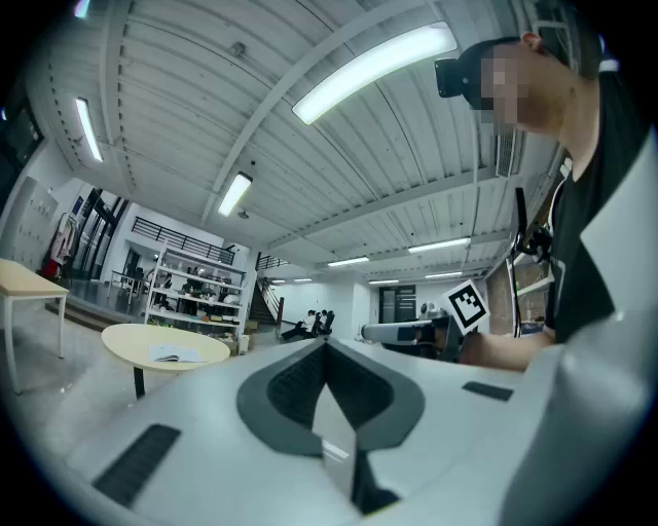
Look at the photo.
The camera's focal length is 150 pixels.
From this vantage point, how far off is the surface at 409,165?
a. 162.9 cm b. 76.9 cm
a
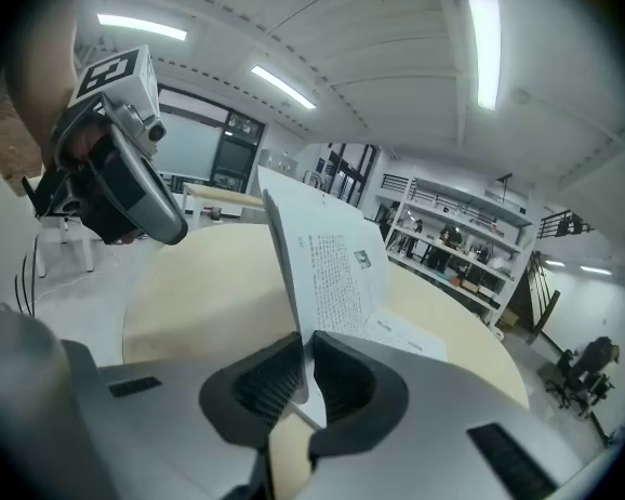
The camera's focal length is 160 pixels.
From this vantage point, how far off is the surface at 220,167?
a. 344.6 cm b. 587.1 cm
a
